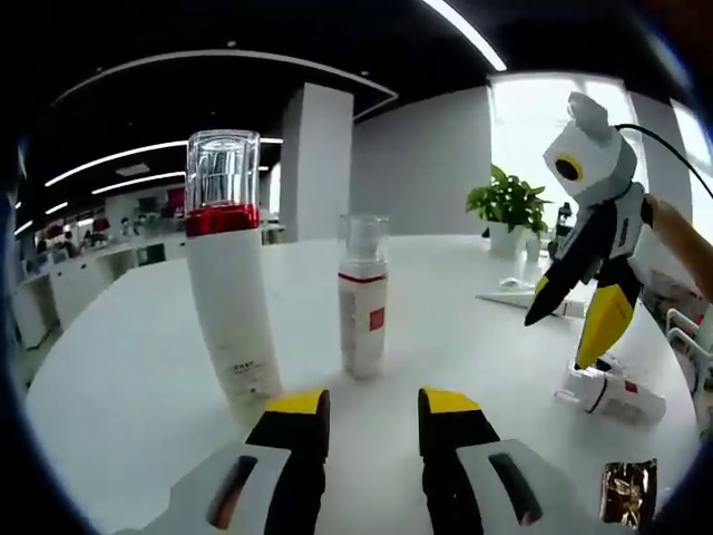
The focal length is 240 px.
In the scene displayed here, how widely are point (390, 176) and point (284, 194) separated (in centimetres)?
148.0

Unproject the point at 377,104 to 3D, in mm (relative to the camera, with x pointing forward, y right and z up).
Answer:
(2805, 136, 2650)

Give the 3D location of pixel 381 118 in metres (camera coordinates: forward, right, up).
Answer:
(3.025, 0.210, 2.518)

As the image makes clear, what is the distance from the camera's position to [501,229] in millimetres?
785

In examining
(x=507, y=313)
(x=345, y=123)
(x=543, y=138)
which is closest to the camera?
(x=507, y=313)

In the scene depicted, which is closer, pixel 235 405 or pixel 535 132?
pixel 235 405

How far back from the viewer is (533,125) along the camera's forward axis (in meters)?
1.495

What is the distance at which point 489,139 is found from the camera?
1908 millimetres

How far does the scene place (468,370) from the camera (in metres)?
0.181

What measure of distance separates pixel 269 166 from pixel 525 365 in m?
5.459

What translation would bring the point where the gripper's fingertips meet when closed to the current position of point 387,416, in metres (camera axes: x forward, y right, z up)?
(0.013, 0.015, -0.038)

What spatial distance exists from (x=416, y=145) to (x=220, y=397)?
10.561 ft

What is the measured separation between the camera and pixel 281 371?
177 millimetres

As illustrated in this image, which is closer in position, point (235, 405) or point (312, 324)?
point (235, 405)

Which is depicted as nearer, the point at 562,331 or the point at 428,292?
the point at 562,331

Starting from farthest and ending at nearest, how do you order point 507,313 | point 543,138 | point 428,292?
1. point 543,138
2. point 428,292
3. point 507,313

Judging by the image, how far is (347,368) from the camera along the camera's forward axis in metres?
0.179

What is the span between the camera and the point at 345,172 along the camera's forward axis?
2693 millimetres

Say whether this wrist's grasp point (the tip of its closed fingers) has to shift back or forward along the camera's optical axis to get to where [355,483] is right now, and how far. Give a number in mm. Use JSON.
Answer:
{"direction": "back", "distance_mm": 36}

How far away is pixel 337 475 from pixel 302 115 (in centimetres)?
297.0

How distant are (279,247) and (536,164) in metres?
2.309

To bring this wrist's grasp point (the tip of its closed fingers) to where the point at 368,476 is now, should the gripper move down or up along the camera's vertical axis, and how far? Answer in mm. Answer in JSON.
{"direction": "down", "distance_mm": 51}

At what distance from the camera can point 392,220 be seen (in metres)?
3.229

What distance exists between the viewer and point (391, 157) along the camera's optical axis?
3.028 m

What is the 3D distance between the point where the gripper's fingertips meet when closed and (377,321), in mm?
45

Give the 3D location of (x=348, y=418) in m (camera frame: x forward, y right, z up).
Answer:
(0.134, -0.013, -0.088)
